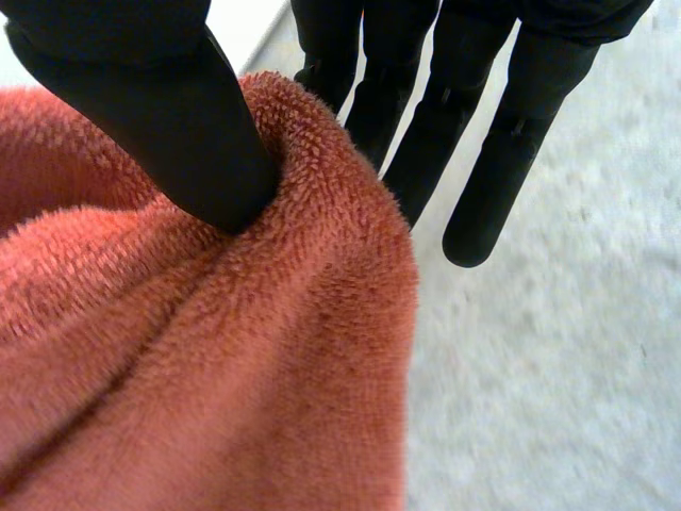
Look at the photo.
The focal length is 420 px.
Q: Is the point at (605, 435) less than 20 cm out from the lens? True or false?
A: false
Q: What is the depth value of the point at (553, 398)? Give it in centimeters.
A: approximately 56.3 cm
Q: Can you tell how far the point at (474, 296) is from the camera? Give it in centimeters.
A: approximately 61.4 cm
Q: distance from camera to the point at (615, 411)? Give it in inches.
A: approximately 21.0 in
